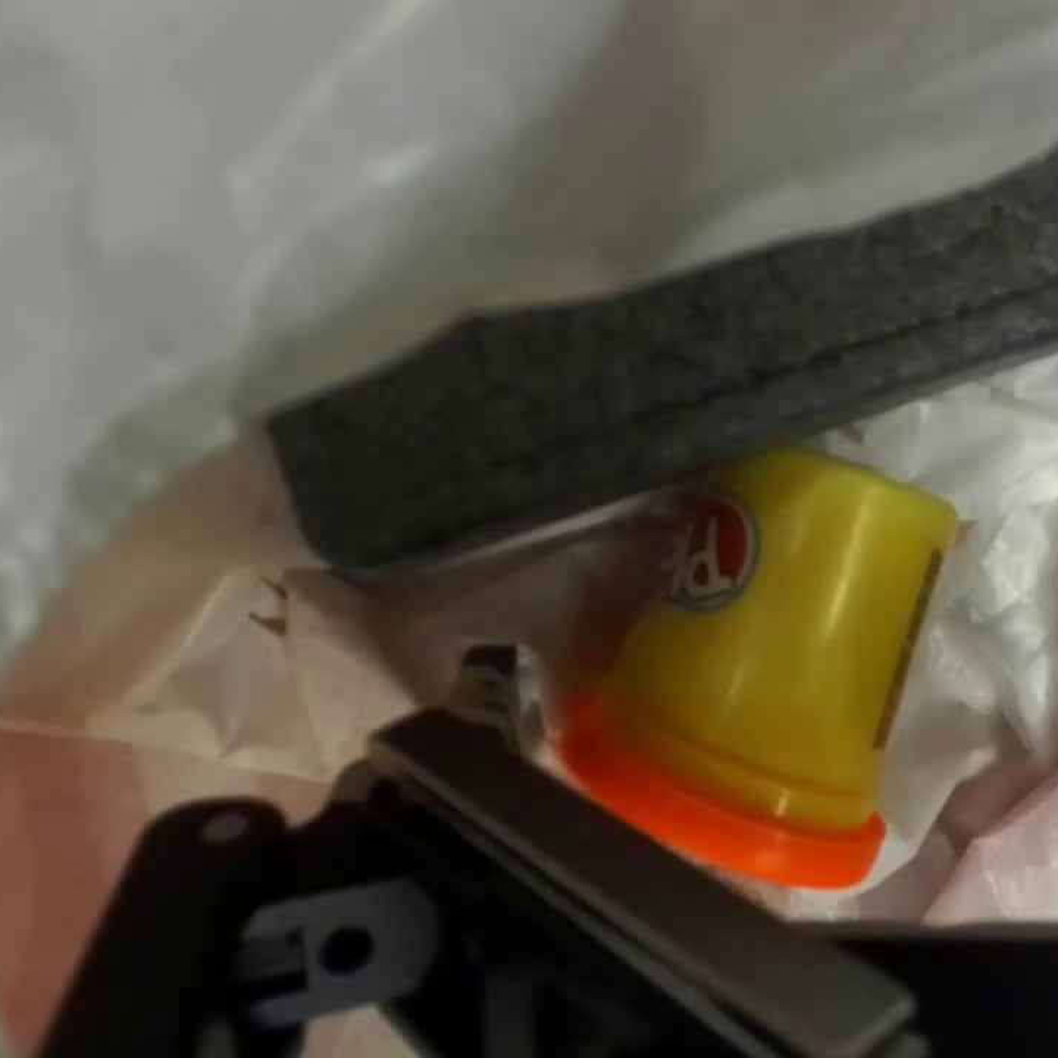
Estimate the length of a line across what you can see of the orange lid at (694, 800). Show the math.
True size: about 4.9 cm
Edges: (559, 746), (869, 870)
Apparent size = sqrt((869 - 559)^2 + (870 - 746)^2) = 334 px
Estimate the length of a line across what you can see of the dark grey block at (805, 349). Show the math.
True size: about 2.3 cm
Edges: (770, 249), (832, 425)
Apparent size = sqrt((832 - 770)^2 + (425 - 249)^2) = 187 px
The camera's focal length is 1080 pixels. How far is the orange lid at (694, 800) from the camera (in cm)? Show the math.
Distance = focal length * true size / apparent size = 1080 * 4.9 / 334 = 15.8 cm
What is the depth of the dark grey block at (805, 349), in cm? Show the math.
Distance = focal length * true size / apparent size = 1080 * 2.3 / 187 = 13.3 cm
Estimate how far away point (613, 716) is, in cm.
15.9
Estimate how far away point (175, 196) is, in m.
0.15
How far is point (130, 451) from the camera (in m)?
0.16
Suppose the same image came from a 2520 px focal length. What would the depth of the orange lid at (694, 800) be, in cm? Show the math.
Distance = focal length * true size / apparent size = 2520 * 4.9 / 334 = 37.0 cm
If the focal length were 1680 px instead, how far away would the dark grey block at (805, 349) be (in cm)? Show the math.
Distance = focal length * true size / apparent size = 1680 * 2.3 / 187 = 20.7 cm
